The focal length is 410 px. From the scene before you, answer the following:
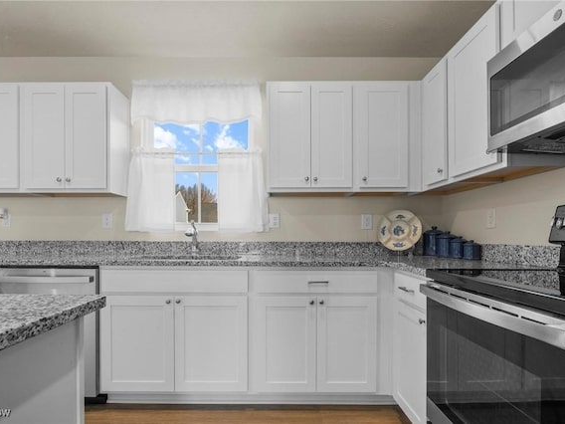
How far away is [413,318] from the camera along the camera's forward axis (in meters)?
2.10

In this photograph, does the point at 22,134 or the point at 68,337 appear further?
the point at 22,134

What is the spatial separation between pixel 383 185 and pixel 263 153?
0.92 meters

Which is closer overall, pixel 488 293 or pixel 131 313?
pixel 488 293

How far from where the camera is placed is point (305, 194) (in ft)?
9.99

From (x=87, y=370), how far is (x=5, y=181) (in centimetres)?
139

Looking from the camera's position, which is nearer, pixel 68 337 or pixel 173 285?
pixel 68 337

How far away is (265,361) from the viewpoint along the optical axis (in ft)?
7.95

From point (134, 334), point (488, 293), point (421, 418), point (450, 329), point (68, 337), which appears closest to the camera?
point (68, 337)

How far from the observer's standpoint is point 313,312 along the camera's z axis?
2425 millimetres

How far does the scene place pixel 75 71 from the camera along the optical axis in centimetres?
313

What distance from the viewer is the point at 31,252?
3.05 metres

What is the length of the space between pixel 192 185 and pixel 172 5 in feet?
4.16

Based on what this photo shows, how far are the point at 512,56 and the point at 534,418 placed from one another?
1212 mm

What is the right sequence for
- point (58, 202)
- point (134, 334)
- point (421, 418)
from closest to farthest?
point (421, 418)
point (134, 334)
point (58, 202)

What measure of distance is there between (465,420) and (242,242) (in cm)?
193

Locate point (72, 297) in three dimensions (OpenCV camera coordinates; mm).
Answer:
(-498, 201, 959)

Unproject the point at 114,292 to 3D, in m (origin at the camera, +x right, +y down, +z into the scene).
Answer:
(-1.00, 0.48, 2.42)

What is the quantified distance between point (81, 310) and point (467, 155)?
6.08ft

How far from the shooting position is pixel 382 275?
2.44 metres

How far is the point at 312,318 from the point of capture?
7.95 feet

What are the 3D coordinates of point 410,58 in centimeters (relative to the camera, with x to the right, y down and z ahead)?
(98, -118, 316)

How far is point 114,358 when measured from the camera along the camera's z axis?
2.41 meters
